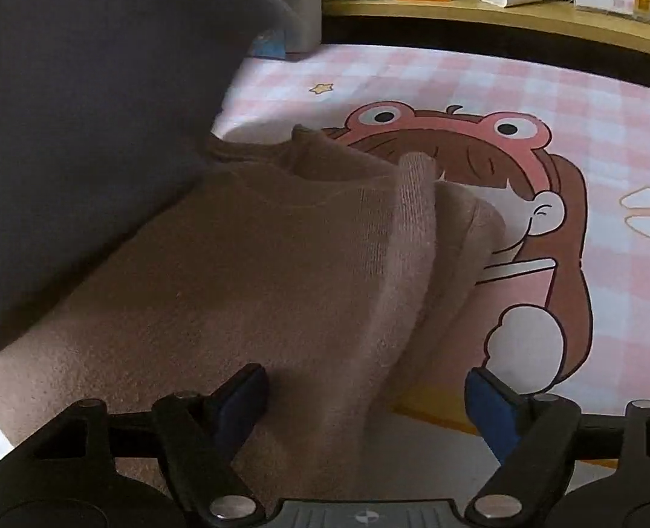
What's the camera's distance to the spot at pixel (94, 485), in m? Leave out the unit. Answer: 0.057
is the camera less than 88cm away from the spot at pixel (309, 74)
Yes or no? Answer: yes
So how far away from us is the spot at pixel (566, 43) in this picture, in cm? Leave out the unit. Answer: 32.9
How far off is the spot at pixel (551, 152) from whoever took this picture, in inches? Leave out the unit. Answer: 9.6
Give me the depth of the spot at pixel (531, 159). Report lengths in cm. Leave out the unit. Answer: 24.3
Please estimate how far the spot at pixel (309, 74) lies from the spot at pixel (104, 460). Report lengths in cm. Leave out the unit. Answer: 37.8
